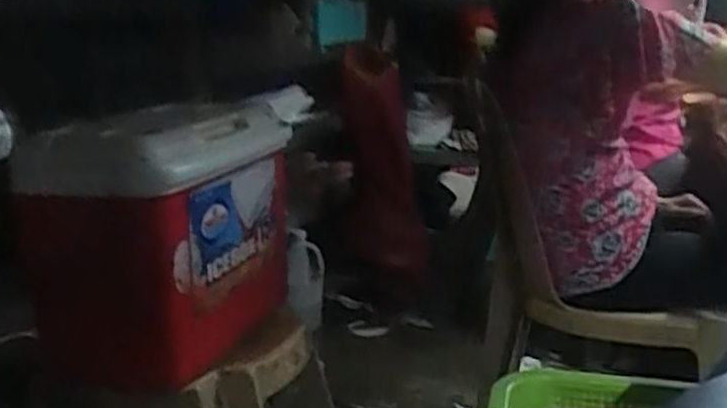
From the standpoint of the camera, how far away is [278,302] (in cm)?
112.3

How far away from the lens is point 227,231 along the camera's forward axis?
3.172 ft

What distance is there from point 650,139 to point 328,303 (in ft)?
2.685

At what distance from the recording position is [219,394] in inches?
38.81

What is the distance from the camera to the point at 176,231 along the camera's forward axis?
89.6 cm

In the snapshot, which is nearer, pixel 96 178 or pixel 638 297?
pixel 96 178

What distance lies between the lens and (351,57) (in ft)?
5.915

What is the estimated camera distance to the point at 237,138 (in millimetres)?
993

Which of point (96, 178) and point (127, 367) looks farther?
point (127, 367)

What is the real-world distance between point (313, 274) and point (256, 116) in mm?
737

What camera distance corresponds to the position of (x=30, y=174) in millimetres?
900

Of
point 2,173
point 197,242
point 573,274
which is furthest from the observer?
point 573,274

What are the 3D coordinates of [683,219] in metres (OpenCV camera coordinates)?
(0.493, 0.024, 1.237)

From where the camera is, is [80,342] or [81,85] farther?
[81,85]

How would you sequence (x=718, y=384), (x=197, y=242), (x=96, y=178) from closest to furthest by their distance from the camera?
(x=718, y=384) → (x=96, y=178) → (x=197, y=242)

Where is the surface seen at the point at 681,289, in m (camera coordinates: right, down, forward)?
(0.512, 0.138, 1.291)

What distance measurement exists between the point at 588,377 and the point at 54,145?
2.079 ft

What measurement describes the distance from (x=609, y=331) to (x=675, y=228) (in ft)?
0.651

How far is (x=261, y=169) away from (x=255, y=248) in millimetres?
108

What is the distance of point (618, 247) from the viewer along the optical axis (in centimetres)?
122.0

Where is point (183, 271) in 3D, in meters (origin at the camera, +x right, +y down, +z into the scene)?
(-0.204, 0.077, 0.911)

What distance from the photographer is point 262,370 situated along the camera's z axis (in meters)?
0.992

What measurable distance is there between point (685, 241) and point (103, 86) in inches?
38.02
